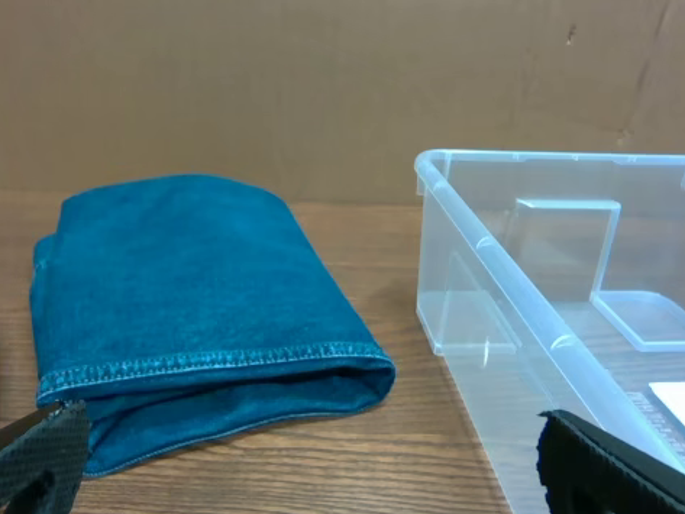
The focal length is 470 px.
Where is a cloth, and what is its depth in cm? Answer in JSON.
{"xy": [202, 335], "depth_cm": 28.4}
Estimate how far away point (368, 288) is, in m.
0.446
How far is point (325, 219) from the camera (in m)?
0.571
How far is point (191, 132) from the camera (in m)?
0.579
